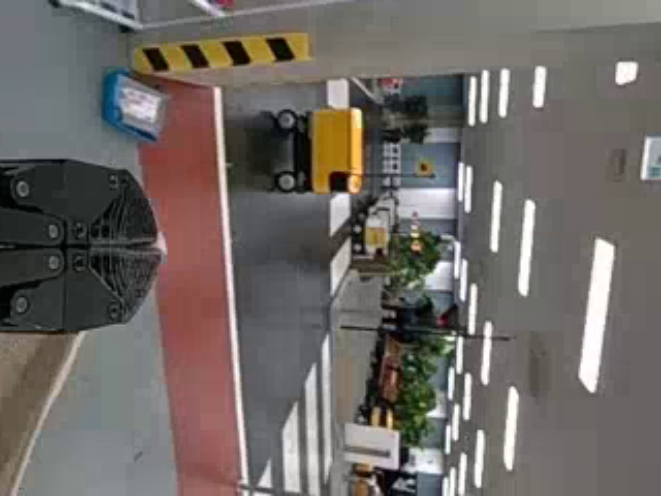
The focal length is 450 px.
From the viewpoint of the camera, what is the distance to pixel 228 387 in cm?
309.7

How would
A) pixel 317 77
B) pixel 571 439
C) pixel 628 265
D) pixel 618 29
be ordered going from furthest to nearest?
1. pixel 571 439
2. pixel 628 265
3. pixel 317 77
4. pixel 618 29

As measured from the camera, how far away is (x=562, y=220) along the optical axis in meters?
4.71

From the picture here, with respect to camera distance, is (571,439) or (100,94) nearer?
(100,94)

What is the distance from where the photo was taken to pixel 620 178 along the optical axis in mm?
3393

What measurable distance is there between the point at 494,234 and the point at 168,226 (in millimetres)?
7224

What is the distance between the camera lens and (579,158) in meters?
4.27

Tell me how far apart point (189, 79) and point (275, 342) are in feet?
8.47

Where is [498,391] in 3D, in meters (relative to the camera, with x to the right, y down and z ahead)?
(2.913, 2.500, 7.917)

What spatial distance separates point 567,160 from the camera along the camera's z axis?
4623 mm

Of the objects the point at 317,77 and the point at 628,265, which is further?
the point at 628,265

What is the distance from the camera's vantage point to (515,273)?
6753 mm

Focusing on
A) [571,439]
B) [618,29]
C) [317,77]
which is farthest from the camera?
[571,439]

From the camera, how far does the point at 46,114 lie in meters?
1.46

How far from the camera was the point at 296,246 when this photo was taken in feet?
15.87

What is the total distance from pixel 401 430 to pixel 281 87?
8.31m

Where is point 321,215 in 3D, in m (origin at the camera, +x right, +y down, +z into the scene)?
(-0.137, -0.436, 6.099)

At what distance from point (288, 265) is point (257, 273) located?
0.94 metres

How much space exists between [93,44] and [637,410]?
3.79 m

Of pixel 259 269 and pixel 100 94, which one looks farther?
pixel 259 269

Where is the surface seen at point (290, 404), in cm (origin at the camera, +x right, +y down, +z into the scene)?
(-43.3, 165.1, 472.0)

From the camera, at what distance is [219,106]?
2.86 m

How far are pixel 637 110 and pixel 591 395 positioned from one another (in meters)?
2.31
